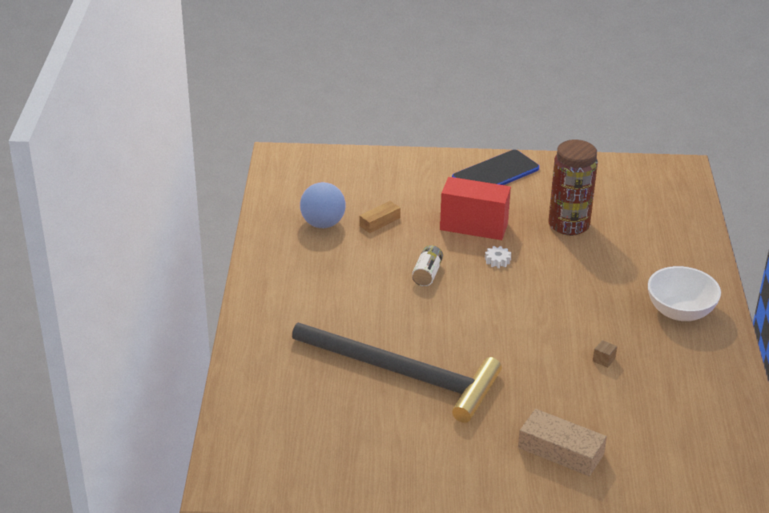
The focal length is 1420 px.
(1) Report the depth value at the jar near (573, 187). Report lengths in metres. Answer in JSON.
Solution: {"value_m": 2.15}
(2) Kindly provide the distance between the phone near (500, 168) and the gear near (497, 256). Report lengths in metres. Answer in JSON.
Solution: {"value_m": 0.25}
(3) Give the 3D distance separating the jar near (573, 187) and the bowl near (683, 292). Report lengths in metres. Answer in JSON.
Solution: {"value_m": 0.23}
(4) Estimate the camera's range to the gear near (497, 256). Report lengths in metres. Answer in JSON.
Solution: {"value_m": 2.14}
(5) Estimate the real-world distance between the spot at pixel (599, 326) and the spot at pixel (491, 255). Report lengths in metres. Answer in JSON.
Solution: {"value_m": 0.21}
